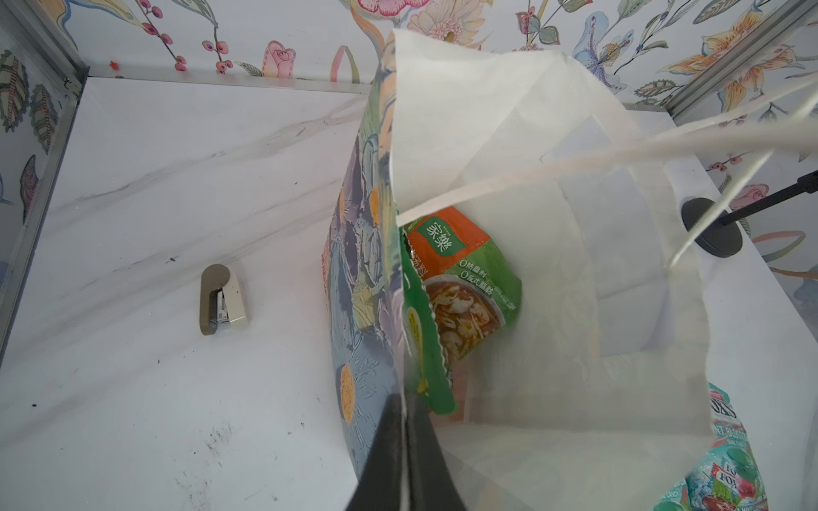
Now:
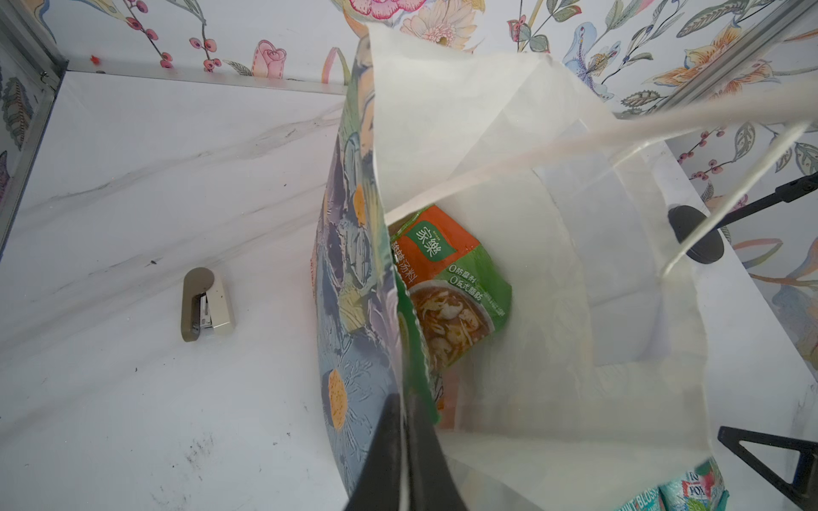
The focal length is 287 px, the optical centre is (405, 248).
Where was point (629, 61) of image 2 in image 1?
[643, 50]
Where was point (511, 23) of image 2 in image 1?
[520, 15]
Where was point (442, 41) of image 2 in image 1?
[450, 36]
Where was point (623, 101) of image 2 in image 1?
[636, 91]
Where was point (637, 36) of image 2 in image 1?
[651, 24]
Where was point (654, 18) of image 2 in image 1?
[669, 4]
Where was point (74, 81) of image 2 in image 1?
[95, 86]
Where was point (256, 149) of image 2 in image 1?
[267, 148]
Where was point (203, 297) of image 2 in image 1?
[220, 292]
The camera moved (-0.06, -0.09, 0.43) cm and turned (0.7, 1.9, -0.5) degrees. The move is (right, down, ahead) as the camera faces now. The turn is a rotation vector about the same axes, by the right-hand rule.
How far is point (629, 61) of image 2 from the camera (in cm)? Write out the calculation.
Match in image 1: (643, 50)
Lens distortion: small, but non-square pixels can throw off triangulation
Estimated depth ≈ 60.5 cm
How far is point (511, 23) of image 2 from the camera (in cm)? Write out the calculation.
Match in image 1: (520, 15)
Lens distortion: small, but non-square pixels can throw off triangulation
Estimated depth ≈ 48.8 cm
